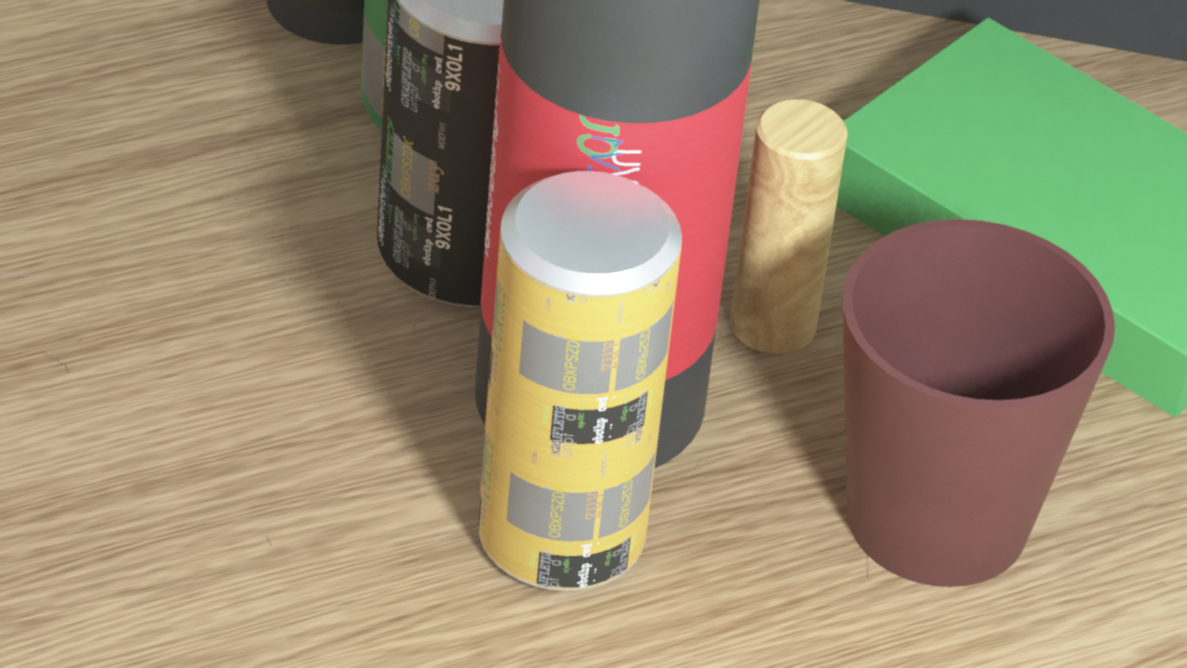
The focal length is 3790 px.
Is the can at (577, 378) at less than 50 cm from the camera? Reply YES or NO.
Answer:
NO
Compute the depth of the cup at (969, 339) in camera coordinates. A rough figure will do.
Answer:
about 121 cm
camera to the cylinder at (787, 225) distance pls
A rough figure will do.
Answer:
about 123 cm
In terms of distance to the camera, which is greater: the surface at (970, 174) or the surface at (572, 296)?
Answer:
the surface at (970, 174)
